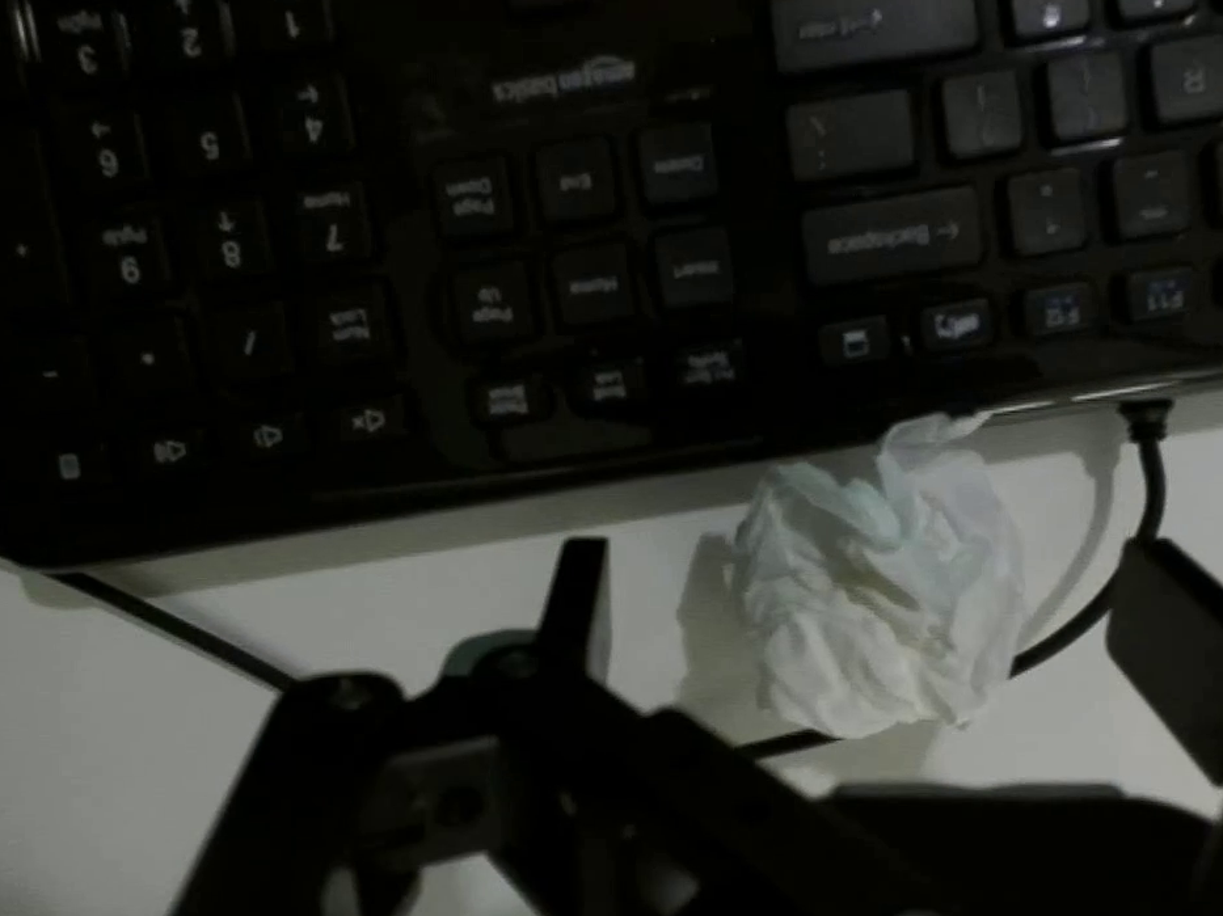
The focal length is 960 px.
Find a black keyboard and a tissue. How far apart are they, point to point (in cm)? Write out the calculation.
Black keyboard: at (391, 257), depth ≈ 18.0 cm
Tissue: at (874, 558), depth ≈ 17.0 cm
Difference across the image ≈ 10.4 cm
Depth difference = 18.0 - 17.0 = 1.0 cm
Straight-line distance = √(difference across the image² + depth difference²) = √(10.4² + 1.0²) = 10.4 cm
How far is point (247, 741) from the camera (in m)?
0.220
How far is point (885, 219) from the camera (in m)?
0.176
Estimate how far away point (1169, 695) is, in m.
0.143
